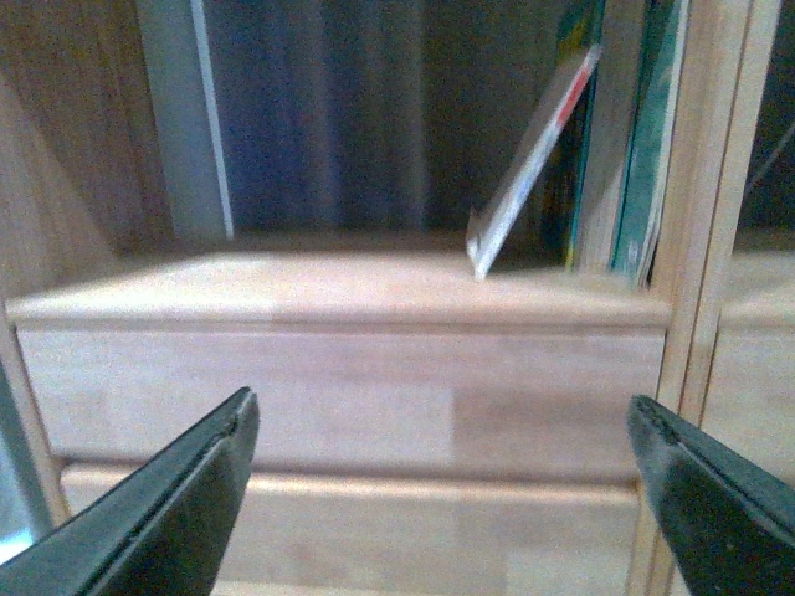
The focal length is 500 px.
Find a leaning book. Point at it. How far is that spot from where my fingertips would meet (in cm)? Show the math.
Where the fingertips would meet: pixel (440, 409), depth ≈ 10.2 cm
Leaning book: pixel (532, 159), depth ≈ 42.2 cm
Forward = object depth - fingertip depth = 42.2 - 10.2 = 32.0 cm
Right of the fingertips ≈ 10.6 cm
Down from the fingertips ≈ -14.5 cm
Straight-line distance = √(forward² + right² + down²) = √(32.0² + 10.6² + (-14.5)²) = 36.7 cm
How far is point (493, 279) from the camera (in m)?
0.46
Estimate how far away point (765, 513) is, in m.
0.07
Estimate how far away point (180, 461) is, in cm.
7.5
